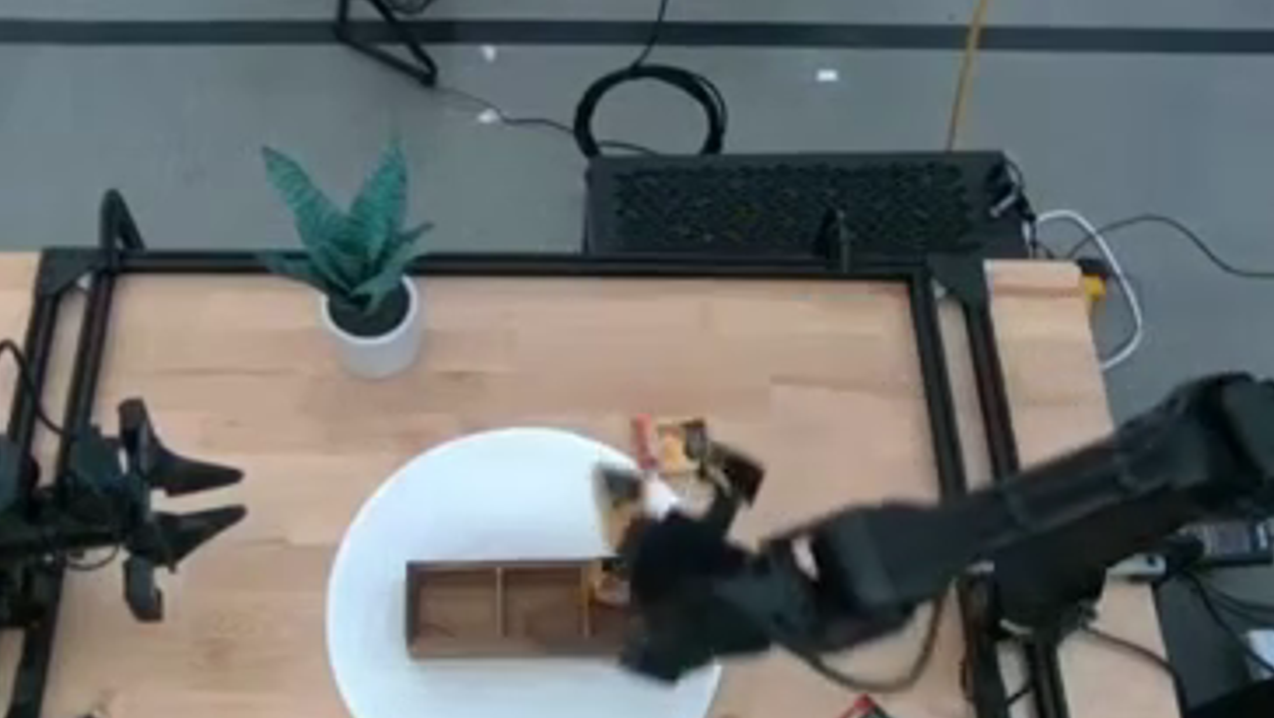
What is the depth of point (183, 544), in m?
0.893
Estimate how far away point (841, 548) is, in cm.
68.9
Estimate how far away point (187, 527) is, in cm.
87.3
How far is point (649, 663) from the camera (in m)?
0.811
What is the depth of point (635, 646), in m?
0.805
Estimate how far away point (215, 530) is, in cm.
89.3
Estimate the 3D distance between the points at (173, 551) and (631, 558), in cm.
37.4
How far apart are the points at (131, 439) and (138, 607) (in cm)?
15.0
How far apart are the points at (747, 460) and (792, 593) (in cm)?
14.7
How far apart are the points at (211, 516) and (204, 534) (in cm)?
1.8
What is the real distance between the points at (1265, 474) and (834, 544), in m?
0.255
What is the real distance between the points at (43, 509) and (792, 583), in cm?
55.8
